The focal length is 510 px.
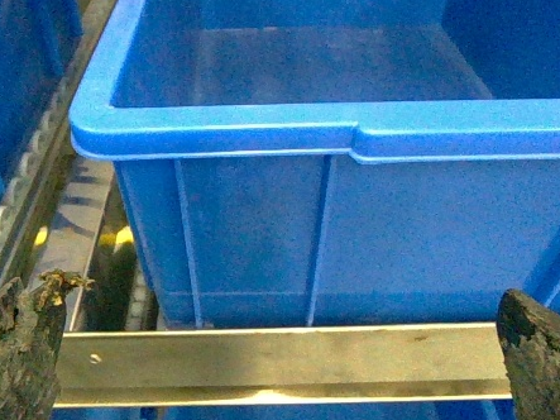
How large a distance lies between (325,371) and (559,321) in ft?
0.77

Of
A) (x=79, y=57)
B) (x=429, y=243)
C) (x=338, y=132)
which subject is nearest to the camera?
(x=338, y=132)

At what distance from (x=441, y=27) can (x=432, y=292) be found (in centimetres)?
48.3

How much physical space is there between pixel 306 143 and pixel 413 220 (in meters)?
0.08

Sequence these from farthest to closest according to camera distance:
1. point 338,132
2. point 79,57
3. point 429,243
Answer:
point 79,57, point 429,243, point 338,132

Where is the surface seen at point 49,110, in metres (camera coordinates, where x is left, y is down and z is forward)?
(0.225, -0.097, 0.472)

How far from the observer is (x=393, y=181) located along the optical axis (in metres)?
0.23

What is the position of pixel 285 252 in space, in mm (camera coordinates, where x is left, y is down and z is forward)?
(-2, 22, 263)

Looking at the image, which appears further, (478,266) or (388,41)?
(388,41)

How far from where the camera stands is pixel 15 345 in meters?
0.08

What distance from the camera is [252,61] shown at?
59.0 centimetres

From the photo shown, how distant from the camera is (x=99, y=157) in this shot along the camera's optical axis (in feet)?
0.66

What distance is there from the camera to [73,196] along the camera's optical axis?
1.342 ft

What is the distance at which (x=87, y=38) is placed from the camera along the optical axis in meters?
0.55

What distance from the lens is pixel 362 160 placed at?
0.20 meters

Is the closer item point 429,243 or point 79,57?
point 429,243

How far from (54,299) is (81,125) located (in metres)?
0.12

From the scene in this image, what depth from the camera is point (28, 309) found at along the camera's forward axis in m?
0.08

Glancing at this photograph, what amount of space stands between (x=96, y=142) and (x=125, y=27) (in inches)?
4.67

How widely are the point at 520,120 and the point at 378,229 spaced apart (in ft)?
0.27

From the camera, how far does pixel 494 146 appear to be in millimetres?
200

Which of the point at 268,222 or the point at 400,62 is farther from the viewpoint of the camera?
the point at 400,62

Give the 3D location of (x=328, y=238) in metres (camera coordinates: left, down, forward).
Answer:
(-0.024, 0.014, 0.256)
